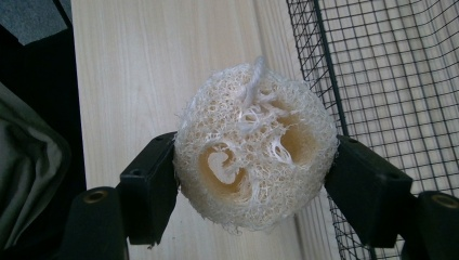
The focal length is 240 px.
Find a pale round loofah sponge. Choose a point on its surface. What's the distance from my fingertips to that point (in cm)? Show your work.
Where the fingertips would meet: at (247, 143), depth ≈ 11.2 cm
Pale round loofah sponge: at (257, 142), depth ≈ 7.1 cm
Ahead = object depth − fingertip depth = 7.1 − 11.2 = -4.1 cm
Right of the fingertips ≈ 0.0 cm
Down from the fingertips ≈ -0.3 cm
Straight-line distance = √(ahead² + right² + down²) = √((-4.1)² + 0.0² + (-0.3)²) = 4.1 cm
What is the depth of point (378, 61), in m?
0.247
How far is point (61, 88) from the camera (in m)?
0.353
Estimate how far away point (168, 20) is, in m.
0.268
